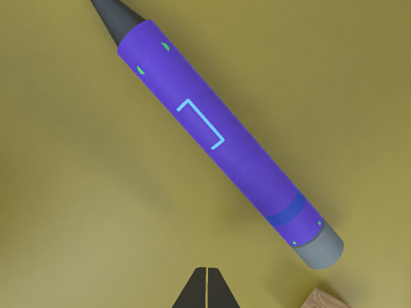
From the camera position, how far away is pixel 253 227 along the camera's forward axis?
4.47 inches

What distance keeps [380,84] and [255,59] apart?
4.8cm

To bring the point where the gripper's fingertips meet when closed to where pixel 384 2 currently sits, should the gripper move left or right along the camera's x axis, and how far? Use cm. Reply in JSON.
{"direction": "right", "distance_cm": 6.4}

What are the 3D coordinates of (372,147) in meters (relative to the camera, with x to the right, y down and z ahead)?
(0.065, -0.003, 0.108)

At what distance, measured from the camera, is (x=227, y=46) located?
4.04 inches

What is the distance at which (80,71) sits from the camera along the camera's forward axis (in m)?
0.104

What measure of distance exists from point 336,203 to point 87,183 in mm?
100

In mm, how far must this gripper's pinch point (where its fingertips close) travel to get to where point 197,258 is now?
19

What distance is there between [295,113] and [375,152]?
3.5 centimetres

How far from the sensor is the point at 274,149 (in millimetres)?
108

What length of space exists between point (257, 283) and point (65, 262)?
0.080 metres

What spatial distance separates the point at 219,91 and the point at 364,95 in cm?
5.4

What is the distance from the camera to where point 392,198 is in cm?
11.1

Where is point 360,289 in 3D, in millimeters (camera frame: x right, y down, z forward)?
(66, 57, 118)

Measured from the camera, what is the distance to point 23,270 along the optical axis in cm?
11.7

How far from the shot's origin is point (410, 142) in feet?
0.354

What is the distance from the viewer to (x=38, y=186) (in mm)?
111

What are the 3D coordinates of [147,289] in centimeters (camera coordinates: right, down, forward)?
(-2.5, 5.8, 11.8)

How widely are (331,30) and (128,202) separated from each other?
0.332 ft

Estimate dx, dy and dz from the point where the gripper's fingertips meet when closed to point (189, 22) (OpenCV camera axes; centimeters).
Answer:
(-0.6, -8.9, 0.4)

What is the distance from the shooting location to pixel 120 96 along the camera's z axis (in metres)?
0.106
